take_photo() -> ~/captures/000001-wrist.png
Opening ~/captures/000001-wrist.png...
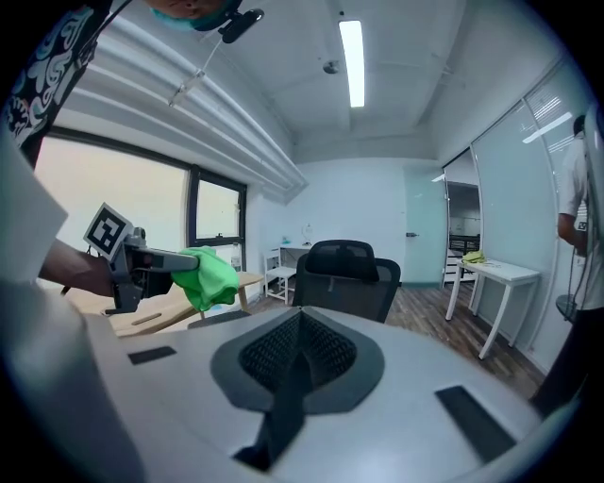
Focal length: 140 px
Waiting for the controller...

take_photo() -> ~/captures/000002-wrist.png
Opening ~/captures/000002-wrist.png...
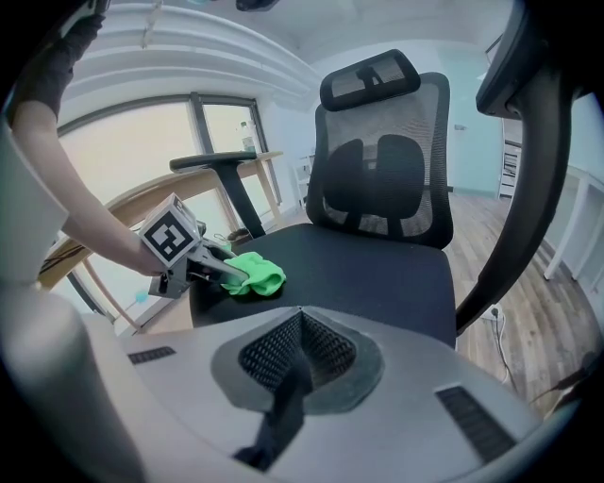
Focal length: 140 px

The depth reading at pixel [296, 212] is 2.17 m.
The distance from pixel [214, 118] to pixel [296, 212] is 1.70 m.
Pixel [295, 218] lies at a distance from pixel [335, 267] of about 1.69 m.
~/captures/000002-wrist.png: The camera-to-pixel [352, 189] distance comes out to 0.44 m.
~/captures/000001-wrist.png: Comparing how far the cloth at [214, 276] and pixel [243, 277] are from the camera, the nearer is the cloth at [214, 276].
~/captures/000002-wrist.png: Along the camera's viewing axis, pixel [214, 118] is 1.25 m out.
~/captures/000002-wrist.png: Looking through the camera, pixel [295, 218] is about 1.94 m away.
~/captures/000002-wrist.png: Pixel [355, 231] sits 0.51 m from the camera.
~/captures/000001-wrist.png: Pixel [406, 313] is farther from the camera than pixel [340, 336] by 1.47 m.
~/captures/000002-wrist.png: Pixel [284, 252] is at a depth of 0.37 m.
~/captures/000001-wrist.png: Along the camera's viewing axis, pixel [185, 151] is 1.04 m out.
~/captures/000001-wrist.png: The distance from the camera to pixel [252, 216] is 2.28 m.
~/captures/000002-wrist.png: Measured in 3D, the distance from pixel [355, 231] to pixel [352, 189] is 0.16 m.
